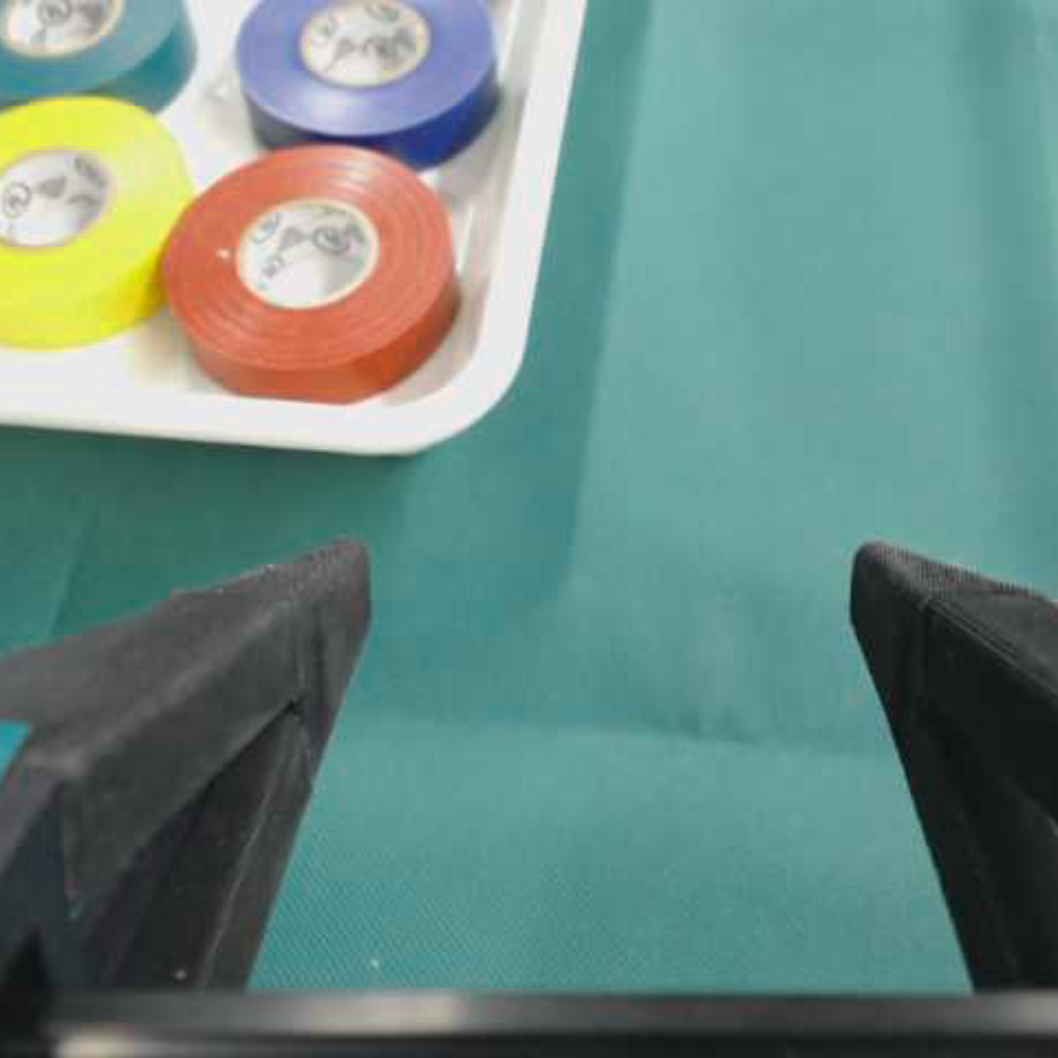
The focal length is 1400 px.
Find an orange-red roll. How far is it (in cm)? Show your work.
Pixel: (311, 265)
Endpoints: (190, 336), (446, 217)
Span in the image = √((446 − 190)² + (336 − 217)²) = 282 px
Actual span ≈ 7.2 cm
Distance = focal length × actual span ÷ span in the image = 1400 × 7.2 ÷ 282 = 35.7 cm
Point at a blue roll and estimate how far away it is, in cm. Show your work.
Pixel: (395, 78)
Endpoints: (243, 83), (497, 83)
Span in the image = 497 − 243 = 254 px
Actual span ≈ 7.1 cm
Distance = focal length × actual span ÷ span in the image = 1400 × 7.1 ÷ 254 = 39.1 cm
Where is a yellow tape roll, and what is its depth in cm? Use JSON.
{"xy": [47, 214], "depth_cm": 37.5}
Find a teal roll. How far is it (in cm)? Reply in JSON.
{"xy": [12, 54], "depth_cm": 40.5}
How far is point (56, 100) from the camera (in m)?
0.391
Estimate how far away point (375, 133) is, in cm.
38.3
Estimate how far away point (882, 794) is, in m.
0.301
